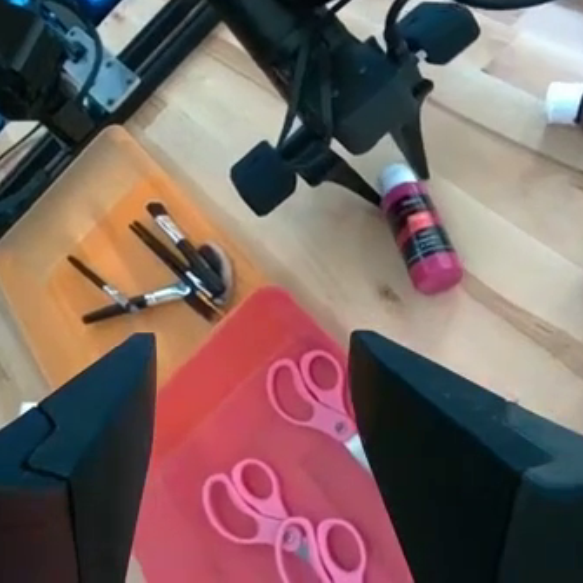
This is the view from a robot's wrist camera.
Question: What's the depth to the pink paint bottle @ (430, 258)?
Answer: 37.2 cm

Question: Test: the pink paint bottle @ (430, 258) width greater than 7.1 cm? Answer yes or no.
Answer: no

